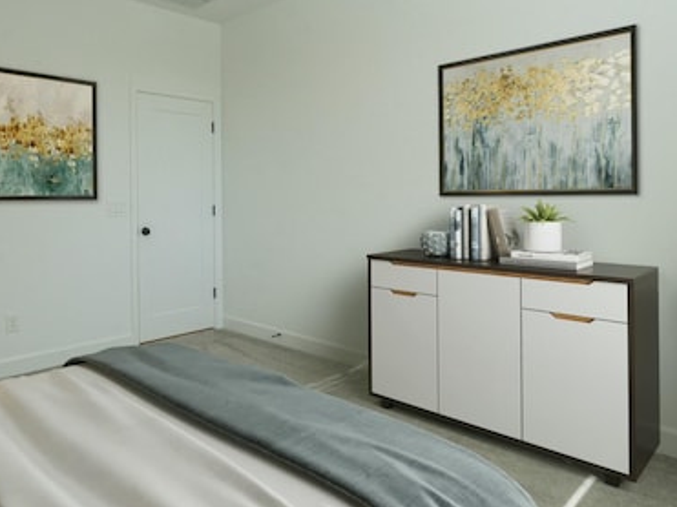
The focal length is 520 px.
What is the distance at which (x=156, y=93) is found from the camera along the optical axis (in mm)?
4043

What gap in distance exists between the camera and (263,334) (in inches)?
176

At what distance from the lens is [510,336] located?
2685 mm

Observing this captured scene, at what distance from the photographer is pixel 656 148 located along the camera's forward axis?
2684 millimetres

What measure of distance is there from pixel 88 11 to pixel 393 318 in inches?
122

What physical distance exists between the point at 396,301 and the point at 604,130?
136 cm

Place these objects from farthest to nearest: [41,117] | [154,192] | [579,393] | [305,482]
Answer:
1. [154,192]
2. [41,117]
3. [579,393]
4. [305,482]

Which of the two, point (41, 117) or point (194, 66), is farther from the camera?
point (194, 66)

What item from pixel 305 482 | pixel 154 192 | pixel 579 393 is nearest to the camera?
pixel 305 482

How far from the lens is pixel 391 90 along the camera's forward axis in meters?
3.52

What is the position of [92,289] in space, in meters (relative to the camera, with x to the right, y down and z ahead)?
(-1.87, 0.27, 3.77)

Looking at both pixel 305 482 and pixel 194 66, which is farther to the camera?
pixel 194 66

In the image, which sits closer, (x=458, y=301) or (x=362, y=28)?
(x=458, y=301)

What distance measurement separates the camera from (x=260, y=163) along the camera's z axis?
4358mm

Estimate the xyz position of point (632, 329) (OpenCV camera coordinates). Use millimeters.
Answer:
(1168, 289, 2392)

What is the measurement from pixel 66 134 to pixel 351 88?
2094 mm

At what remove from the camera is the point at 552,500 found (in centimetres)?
237

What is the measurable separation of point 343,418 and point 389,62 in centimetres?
266

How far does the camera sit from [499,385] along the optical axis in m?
2.74

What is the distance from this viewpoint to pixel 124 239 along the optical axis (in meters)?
3.93

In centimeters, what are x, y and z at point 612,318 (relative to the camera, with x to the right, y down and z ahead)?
(111, 25, 242)

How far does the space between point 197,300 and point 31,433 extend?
3225 mm

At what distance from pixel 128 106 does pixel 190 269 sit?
1479 mm
